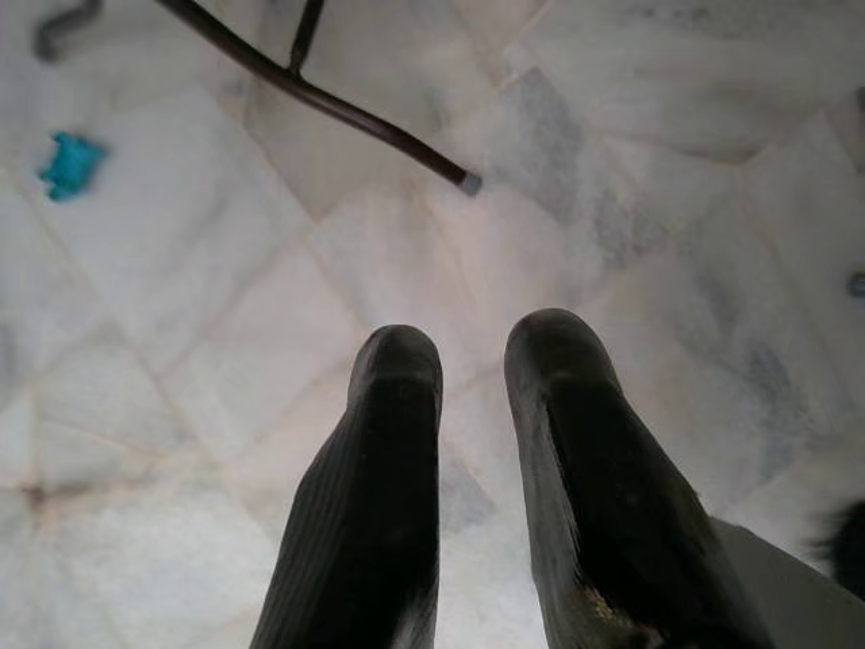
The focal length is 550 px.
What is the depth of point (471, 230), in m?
0.682
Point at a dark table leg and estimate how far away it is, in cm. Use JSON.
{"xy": [326, 98], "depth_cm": 55.6}
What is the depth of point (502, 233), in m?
0.677
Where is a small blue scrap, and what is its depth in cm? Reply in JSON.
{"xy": [66, 164], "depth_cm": 80.1}
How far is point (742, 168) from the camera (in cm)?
66.5
